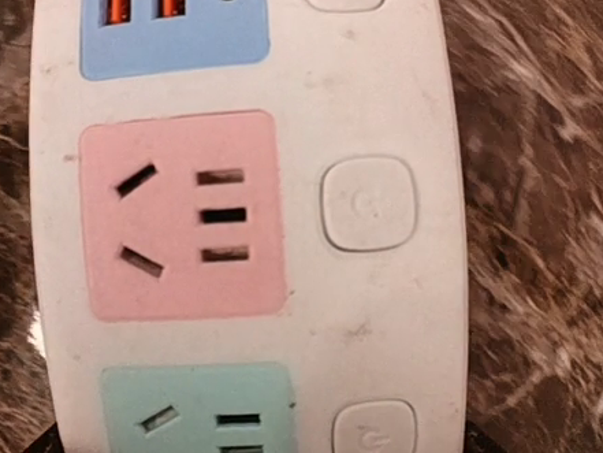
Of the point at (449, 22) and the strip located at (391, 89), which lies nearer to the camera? the strip located at (391, 89)
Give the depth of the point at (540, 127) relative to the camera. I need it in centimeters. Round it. 11 centimeters
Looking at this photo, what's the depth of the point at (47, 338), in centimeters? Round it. 7 centimeters
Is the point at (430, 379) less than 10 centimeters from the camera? yes
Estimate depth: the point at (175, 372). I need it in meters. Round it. 0.07 meters
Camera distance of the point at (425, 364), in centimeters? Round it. 8 centimeters
